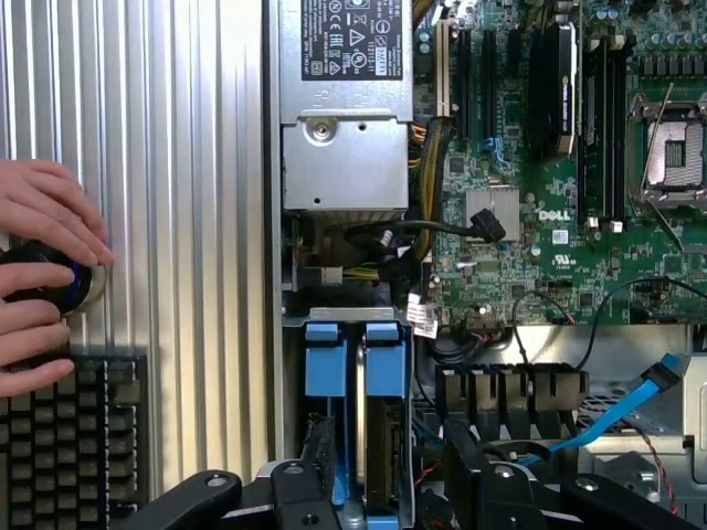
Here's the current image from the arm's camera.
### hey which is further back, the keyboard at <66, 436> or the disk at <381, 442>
I'd go with the keyboard.

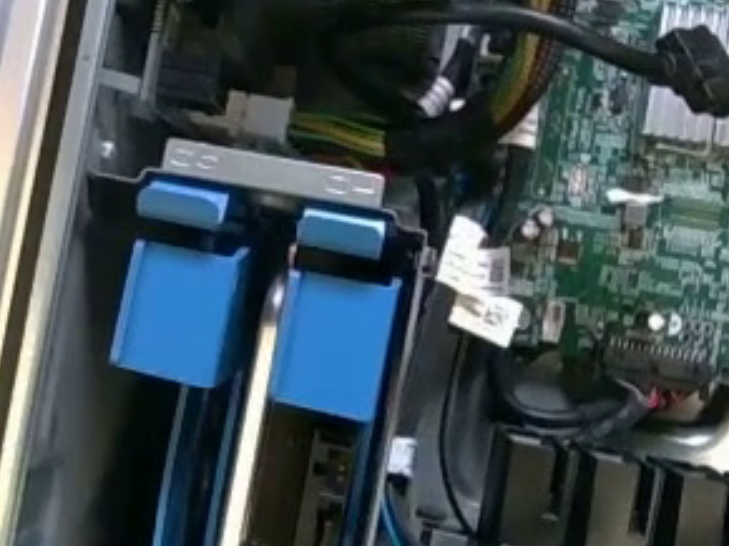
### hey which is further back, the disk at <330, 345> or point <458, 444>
I'd go with point <458, 444>.

